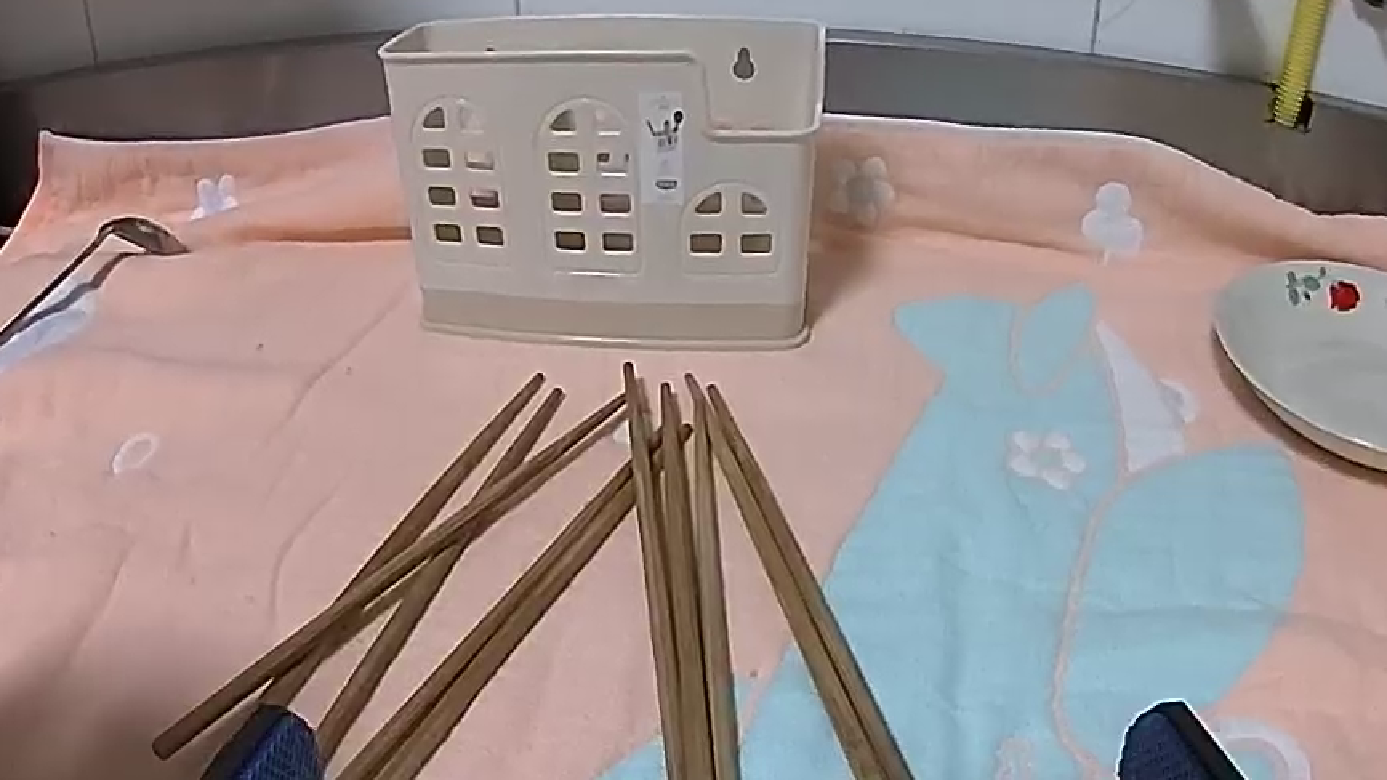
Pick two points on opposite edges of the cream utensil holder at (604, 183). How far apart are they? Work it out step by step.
Actual size ≈ 15.5 cm
Edge pixels: (596, 342), (605, 18)
Size in the image = √((605 − 596)² + (342 − 18)²) = 324 px
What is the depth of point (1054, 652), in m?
0.310
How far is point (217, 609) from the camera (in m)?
0.324
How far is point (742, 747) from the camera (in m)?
0.285
